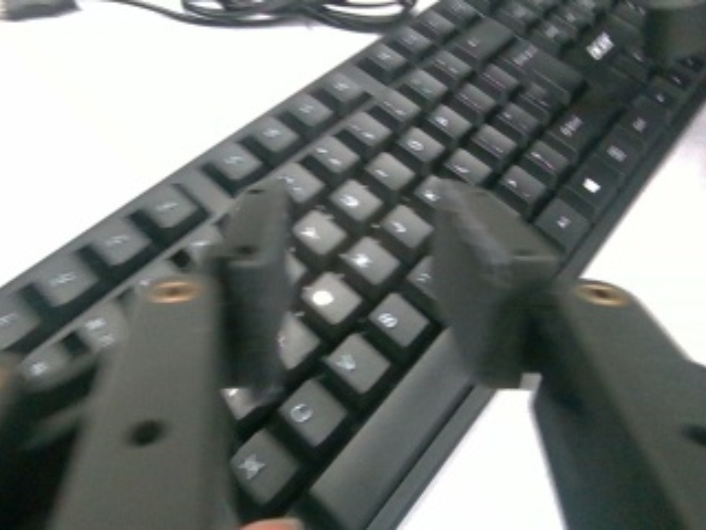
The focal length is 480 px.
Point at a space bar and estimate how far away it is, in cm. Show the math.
Position in the image: (354, 489)
Endpoints: (371, 418), (417, 456)
Size in pixels = √((417 − 371)² + (456 − 418)²) = 60 px
Actual size ≈ 1.6 cm
Distance = focal length × actual size / size in pixels = 480 × 1.6 / 60 = 12.8 cm
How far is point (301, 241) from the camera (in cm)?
15.5
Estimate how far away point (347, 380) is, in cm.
13.5
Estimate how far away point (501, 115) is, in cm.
19.5
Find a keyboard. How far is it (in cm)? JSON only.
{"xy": [506, 96], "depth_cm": 20.2}
